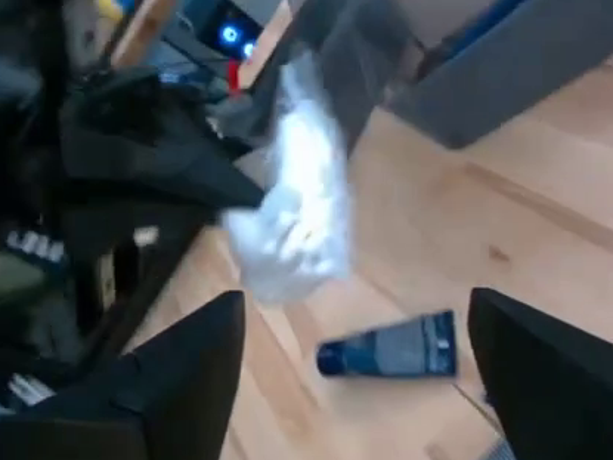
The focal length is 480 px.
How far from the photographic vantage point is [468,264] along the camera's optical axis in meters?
0.328

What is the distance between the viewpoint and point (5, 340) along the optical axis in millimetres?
598

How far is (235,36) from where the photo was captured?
221.2 cm

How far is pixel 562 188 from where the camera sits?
0.299 m

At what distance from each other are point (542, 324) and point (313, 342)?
13.16 inches

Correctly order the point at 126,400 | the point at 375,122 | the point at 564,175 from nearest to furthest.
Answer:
the point at 126,400 < the point at 564,175 < the point at 375,122

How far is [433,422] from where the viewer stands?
301mm

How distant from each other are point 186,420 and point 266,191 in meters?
0.126

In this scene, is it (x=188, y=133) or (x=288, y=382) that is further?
(x=288, y=382)

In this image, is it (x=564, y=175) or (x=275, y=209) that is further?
(x=564, y=175)

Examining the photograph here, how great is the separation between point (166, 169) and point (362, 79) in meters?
0.305

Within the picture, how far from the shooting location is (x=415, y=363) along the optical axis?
0.316 metres

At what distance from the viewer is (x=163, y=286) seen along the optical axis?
0.644 metres

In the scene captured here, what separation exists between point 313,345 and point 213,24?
6.788ft

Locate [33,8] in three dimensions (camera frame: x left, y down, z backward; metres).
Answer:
(0.089, -0.072, -0.158)

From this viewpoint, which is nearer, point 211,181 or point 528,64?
point 211,181

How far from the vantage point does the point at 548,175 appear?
1.016 ft

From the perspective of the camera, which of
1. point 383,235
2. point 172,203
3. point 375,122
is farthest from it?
point 375,122

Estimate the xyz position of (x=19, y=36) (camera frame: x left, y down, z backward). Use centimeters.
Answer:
(9.8, -6.6, -16.6)

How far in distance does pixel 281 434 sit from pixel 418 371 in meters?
0.143

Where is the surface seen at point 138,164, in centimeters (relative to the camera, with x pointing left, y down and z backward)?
(6.4, -2.5, -18.6)

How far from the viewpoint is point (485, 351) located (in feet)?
0.316

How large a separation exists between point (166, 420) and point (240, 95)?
1.936 ft
